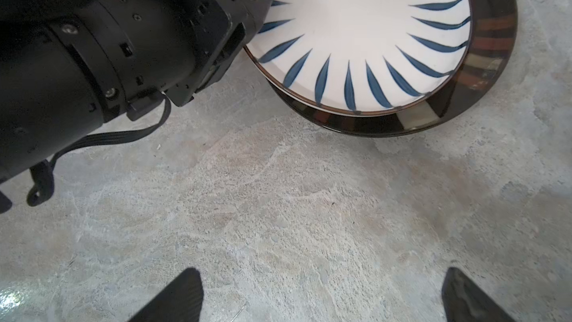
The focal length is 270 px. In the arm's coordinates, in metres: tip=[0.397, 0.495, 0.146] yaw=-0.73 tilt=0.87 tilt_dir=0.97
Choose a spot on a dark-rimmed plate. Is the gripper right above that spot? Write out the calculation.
Dark-rimmed plate: pixel (489, 29)
Going straight down, the gripper lands at: (334, 265)
Error right in the image ~ 0.134 m
Error up in the image ~ 0.165 m
Image right, in the arm's axes = (cos(yaw), sin(yaw)) = (cos(-0.73), sin(-0.73)) = (0.745, -0.667)
Image up, in the arm's axes = (-sin(yaw), cos(yaw)) = (0.667, 0.745)
Move = error right * image right + error up * image up = 0.134 * (0.745, -0.667) + 0.165 * (0.667, 0.745) = (0.210, 0.034) m
Goal = tip + move = (0.397, 0.495) + (0.210, 0.034) = (0.607, 0.529) m
Distance to move = sqrt(0.210**2 + 0.034**2) = 0.213 m
Lined up (within 0.02 m)? 0.213 >= 0.02, so no
